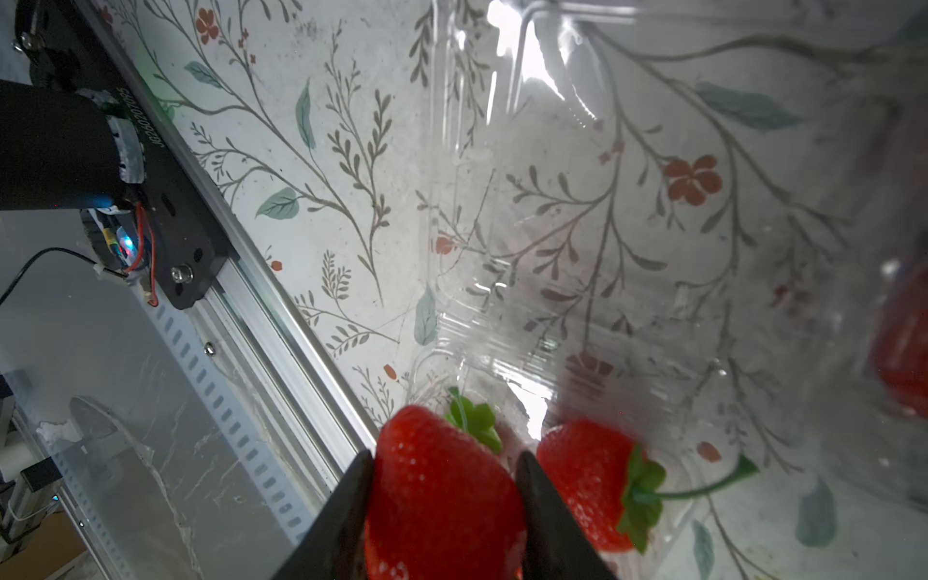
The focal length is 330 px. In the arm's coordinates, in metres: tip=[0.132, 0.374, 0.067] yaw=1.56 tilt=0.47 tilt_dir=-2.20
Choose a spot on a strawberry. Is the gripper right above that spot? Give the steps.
Strawberry: pixel (446, 518)
Where the gripper would land: (500, 380)
Offset right in the image ≈ 0.008 m (as if seen from straight overhead; perspective puts the point's pixel left of the landing spot)
Offset up in the image ≈ 0.009 m (as if seen from straight overhead; perspective puts the point's pixel below the landing spot)
Image right, in the arm's axes = (cos(yaw), sin(yaw)) = (cos(1.56), sin(1.56)) = (0.011, 1.000)
Image up, in the arm's axes = (-sin(yaw), cos(yaw)) = (-1.000, 0.011)
Move = offset right × image right + offset up × image up = 0.008 × (0.011, 1.000) + 0.009 × (-1.000, 0.011) = (-0.009, 0.008) m
New position = tip + move = (0.132, 0.374) + (-0.009, 0.008) = (0.123, 0.382) m
Distance to move = √((-0.009)² + 0.008²) = 0.012 m
Lined up (within 0.02 m)? 0.012 < 0.02, so yes
